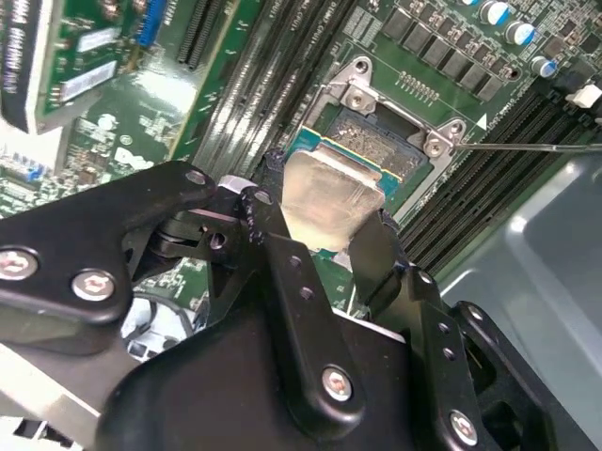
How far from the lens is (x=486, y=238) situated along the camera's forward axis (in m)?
0.22

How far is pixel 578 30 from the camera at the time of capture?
0.16 meters

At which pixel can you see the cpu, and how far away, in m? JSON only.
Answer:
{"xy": [329, 193], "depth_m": 0.145}

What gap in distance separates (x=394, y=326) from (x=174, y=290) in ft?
0.59

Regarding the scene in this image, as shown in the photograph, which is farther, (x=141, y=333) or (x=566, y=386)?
(x=141, y=333)

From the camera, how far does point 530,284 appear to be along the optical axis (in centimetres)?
18.3

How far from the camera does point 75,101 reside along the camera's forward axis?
0.13 m

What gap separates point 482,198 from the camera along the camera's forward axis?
199 millimetres

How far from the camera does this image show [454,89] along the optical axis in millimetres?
170

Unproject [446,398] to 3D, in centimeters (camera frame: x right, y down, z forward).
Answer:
(2.8, 3.4, 7.1)

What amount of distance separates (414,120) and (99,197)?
14.4 cm

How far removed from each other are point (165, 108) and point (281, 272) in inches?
5.18

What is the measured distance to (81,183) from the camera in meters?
0.20

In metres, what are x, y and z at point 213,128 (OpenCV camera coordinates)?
(-0.041, -0.046, 0.179)

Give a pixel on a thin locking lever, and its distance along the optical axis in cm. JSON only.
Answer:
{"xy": [527, 147], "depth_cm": 17.4}

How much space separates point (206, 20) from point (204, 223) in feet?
0.32

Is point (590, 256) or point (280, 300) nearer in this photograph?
point (280, 300)

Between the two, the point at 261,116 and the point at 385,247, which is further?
the point at 261,116

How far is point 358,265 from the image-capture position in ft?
0.48
